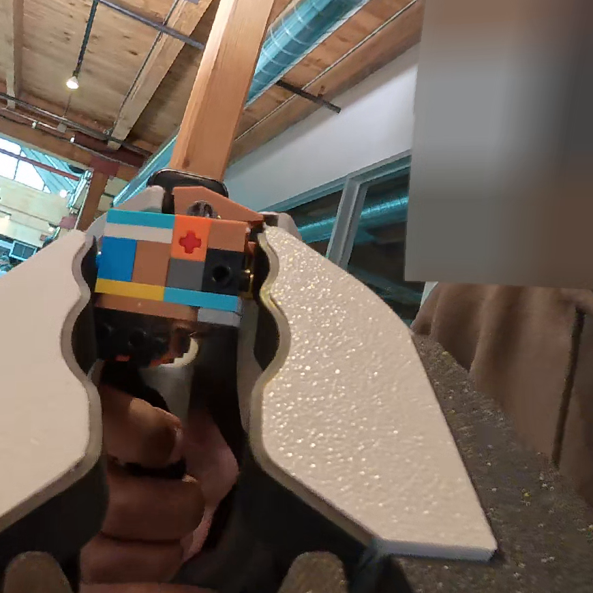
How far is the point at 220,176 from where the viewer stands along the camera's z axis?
1.970m

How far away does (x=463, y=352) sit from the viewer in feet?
1.249

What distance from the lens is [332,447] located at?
0.077 metres

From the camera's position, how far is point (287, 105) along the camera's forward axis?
4693mm

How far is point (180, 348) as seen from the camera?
0.129m
